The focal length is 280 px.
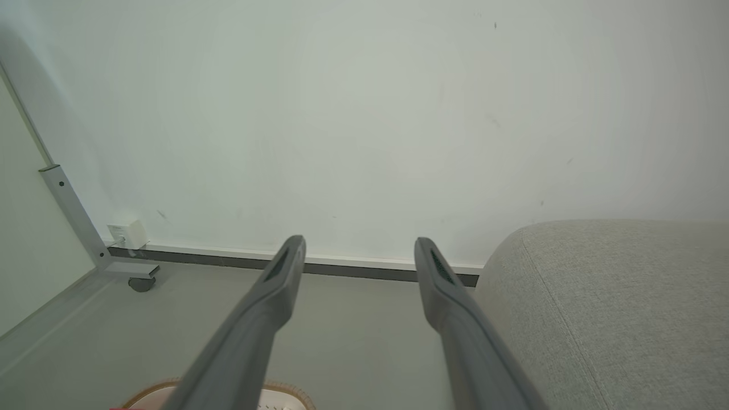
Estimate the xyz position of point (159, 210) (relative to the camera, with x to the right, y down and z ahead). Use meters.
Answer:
(-0.606, -0.048, 0.814)

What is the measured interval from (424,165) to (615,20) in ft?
1.275

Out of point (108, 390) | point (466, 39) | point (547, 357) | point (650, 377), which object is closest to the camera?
point (650, 377)

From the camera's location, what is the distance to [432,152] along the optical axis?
1.923 feet

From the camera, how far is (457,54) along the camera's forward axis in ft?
1.605

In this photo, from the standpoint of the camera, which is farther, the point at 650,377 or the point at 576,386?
the point at 576,386

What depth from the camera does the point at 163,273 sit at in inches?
33.88

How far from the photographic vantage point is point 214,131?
652 millimetres

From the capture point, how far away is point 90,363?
0.600 meters

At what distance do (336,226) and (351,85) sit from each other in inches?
13.14

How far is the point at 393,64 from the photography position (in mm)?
516

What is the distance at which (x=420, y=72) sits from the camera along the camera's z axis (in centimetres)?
51.5

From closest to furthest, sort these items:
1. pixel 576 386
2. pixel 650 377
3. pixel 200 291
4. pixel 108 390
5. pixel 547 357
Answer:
pixel 650 377, pixel 576 386, pixel 547 357, pixel 108 390, pixel 200 291

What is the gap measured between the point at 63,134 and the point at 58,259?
35.7 centimetres

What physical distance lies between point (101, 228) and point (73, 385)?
20.38 inches

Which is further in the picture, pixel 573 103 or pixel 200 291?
pixel 200 291

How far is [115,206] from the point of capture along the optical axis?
2.757 ft

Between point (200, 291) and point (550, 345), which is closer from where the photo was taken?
point (550, 345)

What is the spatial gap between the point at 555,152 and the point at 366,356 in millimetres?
567

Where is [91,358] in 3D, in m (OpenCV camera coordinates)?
(-0.631, 0.306, 0.610)

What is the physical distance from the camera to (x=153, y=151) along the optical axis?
71.2 centimetres

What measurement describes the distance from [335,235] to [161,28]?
1.925 feet

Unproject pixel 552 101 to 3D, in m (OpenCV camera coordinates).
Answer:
(0.345, -0.229, 0.497)
